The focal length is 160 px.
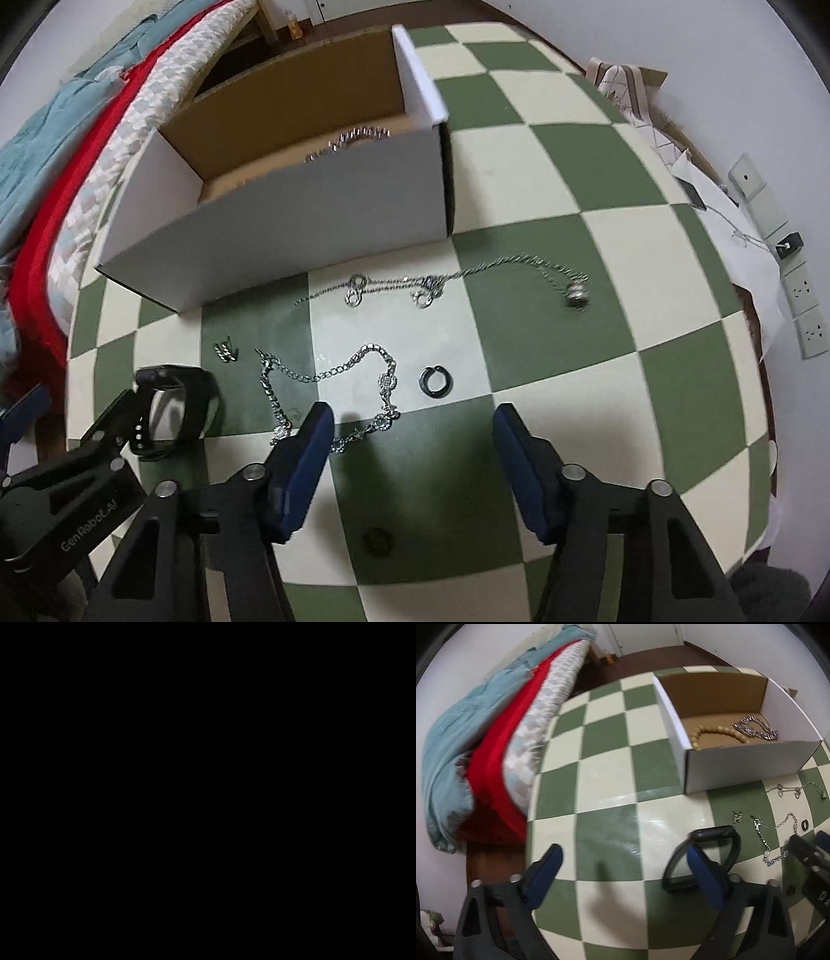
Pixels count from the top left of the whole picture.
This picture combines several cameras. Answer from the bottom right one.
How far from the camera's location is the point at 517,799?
27.6 cm

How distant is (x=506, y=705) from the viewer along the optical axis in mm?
395

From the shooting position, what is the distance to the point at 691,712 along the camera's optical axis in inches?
7.18

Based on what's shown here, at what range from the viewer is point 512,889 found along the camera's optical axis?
0.176 ft

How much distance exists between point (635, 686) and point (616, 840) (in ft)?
0.948

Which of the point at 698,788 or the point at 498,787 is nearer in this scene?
the point at 698,788

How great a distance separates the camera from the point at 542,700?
37.0 cm

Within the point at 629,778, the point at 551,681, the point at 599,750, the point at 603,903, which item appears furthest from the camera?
the point at 551,681

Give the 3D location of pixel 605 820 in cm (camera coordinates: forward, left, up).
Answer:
(17.2, 2.0, -2.2)

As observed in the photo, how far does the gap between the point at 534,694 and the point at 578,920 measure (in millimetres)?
606

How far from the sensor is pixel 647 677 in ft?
0.865

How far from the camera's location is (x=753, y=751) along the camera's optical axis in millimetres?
87

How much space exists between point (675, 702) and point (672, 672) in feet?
0.589

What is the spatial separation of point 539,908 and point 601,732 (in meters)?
0.270

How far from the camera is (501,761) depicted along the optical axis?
254 millimetres

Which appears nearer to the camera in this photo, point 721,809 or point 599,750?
point 721,809

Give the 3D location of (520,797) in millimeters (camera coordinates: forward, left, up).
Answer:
(276, 214, 4)
